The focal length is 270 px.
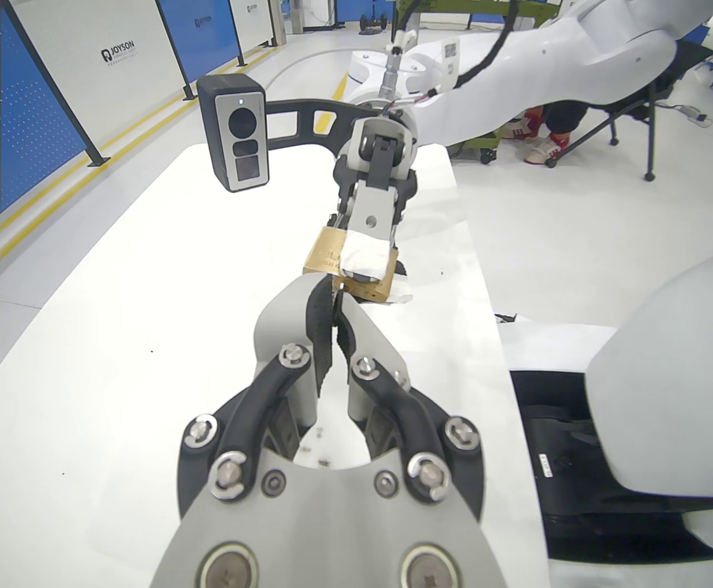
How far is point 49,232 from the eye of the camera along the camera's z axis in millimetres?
1397

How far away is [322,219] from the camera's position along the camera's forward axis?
0.42 m

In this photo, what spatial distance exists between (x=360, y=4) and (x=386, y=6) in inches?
16.05

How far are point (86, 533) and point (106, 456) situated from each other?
6.1 centimetres

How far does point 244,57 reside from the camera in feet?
11.23

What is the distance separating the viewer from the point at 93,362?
28.8 cm

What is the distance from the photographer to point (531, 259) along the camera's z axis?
118.1 centimetres

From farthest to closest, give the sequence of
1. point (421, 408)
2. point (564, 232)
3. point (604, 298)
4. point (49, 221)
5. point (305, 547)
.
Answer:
point (49, 221) → point (564, 232) → point (604, 298) → point (421, 408) → point (305, 547)

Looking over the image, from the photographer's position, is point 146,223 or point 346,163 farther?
point 146,223

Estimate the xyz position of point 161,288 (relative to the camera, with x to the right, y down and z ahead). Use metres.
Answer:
(-0.235, -0.012, 0.350)

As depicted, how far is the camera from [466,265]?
35.1 centimetres

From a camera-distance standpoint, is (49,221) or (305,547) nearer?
(305,547)

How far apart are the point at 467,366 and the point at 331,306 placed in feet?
0.69

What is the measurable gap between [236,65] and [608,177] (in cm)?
405.1

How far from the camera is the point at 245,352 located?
0.29m

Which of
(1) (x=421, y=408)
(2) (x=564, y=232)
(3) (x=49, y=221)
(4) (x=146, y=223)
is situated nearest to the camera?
(1) (x=421, y=408)

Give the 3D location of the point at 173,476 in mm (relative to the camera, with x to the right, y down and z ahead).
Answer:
(-140, 154, 218)

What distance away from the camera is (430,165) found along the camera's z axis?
506 mm

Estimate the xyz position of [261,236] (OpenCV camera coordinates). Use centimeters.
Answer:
(-11.6, -9.2, 40.4)

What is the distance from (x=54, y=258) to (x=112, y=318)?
153.4 centimetres

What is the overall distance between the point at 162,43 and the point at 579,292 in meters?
3.57

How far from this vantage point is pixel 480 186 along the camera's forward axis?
1.54m
